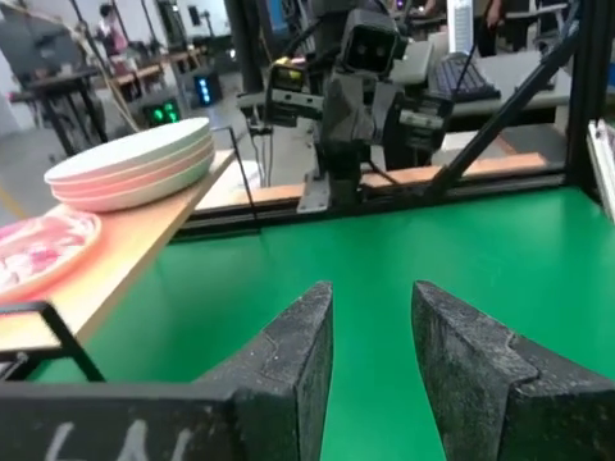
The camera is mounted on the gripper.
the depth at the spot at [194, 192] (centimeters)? 50.0 centimeters
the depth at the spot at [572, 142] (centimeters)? 60.3 centimeters
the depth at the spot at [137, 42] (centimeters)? 403.0 centimeters
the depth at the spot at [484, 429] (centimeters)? 6.4 centimeters
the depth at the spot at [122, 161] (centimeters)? 44.8 centimeters
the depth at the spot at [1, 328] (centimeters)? 31.7 centimeters
